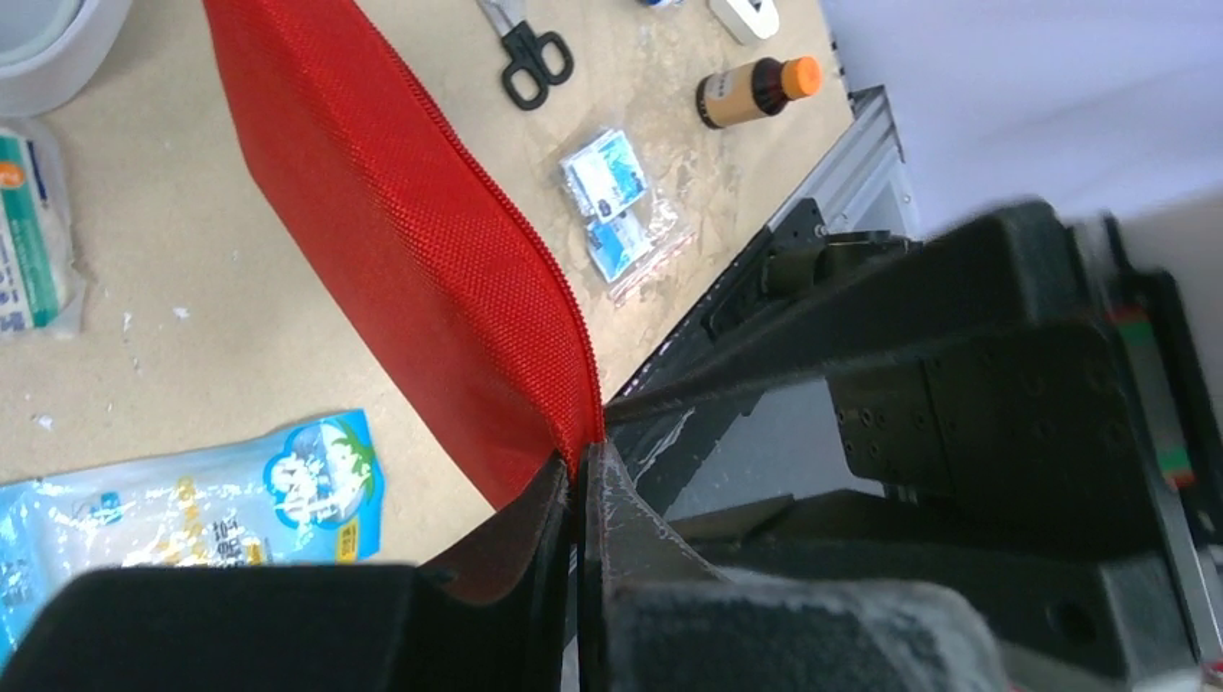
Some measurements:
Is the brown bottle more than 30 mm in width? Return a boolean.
True
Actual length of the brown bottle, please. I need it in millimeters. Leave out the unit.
103
